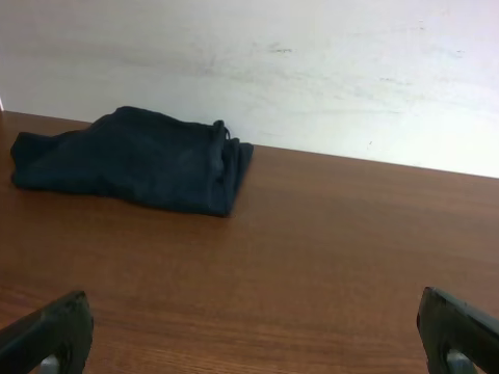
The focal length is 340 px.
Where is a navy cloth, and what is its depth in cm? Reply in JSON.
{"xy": [147, 159], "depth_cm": 45.2}
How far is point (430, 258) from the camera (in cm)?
39.7
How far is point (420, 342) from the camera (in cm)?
29.4
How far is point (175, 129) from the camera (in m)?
0.55
